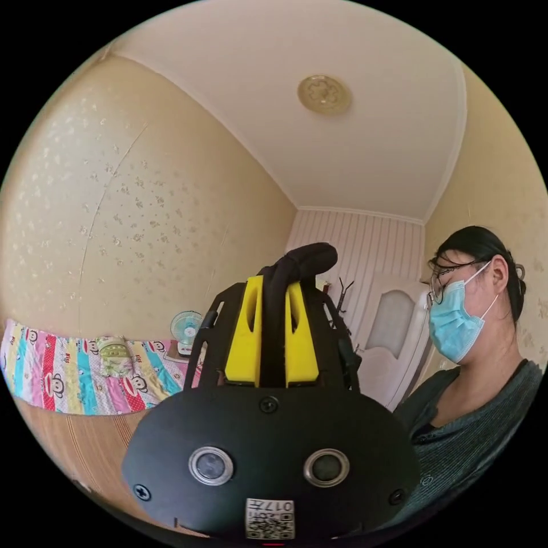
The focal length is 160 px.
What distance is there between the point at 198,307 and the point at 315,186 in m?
1.93

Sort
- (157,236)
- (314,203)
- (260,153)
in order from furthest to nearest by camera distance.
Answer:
1. (314,203)
2. (260,153)
3. (157,236)

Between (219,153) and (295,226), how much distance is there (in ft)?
4.64

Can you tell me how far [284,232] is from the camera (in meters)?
2.19

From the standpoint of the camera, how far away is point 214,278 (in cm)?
148.8

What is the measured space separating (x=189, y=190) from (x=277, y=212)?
116.9 cm

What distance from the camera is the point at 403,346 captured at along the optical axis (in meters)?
1.36

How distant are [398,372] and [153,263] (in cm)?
261.0

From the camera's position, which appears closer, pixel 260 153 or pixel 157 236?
pixel 157 236

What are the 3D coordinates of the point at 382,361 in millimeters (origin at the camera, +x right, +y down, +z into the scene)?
(1167, 908, 1418)

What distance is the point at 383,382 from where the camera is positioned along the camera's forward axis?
1346 mm

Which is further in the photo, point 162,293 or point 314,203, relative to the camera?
point 314,203

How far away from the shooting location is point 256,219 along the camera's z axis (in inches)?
68.89

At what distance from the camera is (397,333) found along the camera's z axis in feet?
4.67

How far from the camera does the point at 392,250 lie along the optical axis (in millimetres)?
1639

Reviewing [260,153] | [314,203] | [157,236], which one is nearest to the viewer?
[157,236]

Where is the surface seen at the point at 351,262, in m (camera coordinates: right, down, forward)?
(0.909, -0.205, 1.818)

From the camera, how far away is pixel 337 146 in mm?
1164

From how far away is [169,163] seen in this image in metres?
0.90

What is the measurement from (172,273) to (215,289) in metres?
0.46

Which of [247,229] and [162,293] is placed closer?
[162,293]

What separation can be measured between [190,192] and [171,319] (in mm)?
1111

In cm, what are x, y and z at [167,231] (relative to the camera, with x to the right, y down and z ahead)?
(-86.5, -37.6, 106.0)
